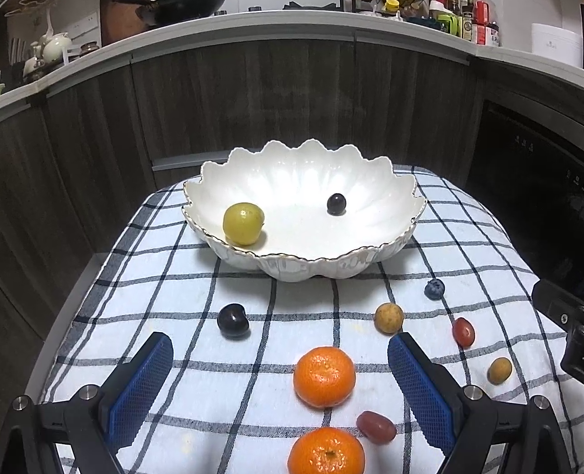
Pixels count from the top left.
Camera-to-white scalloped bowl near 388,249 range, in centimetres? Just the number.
24.2
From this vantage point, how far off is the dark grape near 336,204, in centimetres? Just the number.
36.1
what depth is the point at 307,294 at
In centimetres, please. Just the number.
26.7
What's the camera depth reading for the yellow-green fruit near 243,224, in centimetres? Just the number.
29.1
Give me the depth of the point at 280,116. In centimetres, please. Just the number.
69.1
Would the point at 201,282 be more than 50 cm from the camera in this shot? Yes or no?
No
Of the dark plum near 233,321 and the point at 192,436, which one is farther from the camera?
dark plum near 233,321
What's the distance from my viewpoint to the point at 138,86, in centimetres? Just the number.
59.4
